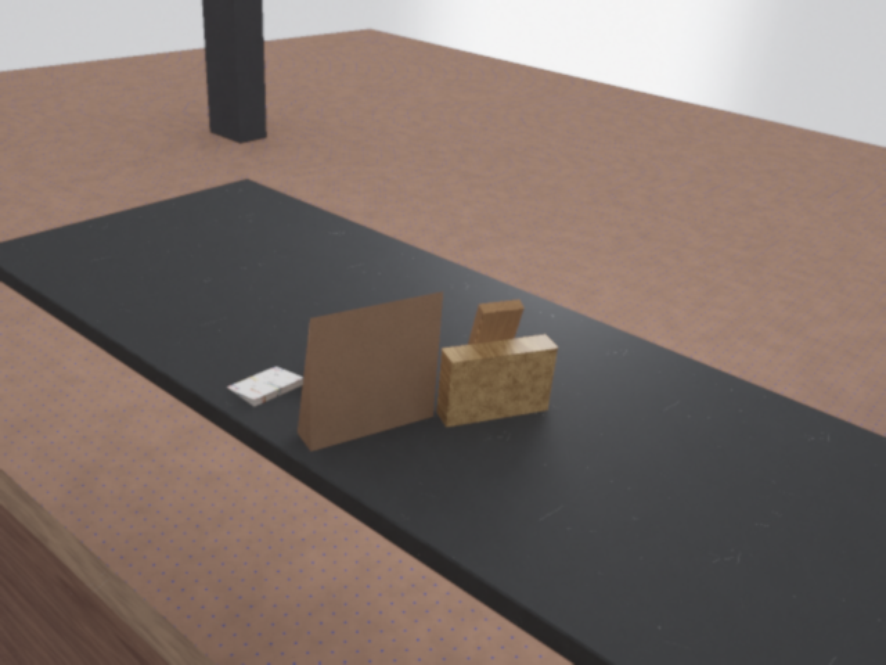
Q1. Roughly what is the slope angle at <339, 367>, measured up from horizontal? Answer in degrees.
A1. 90

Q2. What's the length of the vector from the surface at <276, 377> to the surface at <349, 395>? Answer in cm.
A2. 16.2

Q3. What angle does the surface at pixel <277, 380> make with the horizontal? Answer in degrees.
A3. 9

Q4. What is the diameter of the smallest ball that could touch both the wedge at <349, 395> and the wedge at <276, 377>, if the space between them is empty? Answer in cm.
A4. 7.4

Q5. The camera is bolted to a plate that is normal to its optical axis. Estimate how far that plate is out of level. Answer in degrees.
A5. 61

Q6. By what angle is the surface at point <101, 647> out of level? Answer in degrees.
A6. 90

